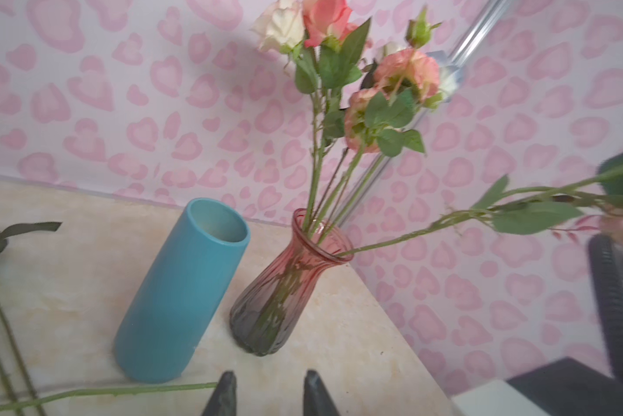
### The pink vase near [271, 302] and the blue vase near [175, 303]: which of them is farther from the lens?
pink vase

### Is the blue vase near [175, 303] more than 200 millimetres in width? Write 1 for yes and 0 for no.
0

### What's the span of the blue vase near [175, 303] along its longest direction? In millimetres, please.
219

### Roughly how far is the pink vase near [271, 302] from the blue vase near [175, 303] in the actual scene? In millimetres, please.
168

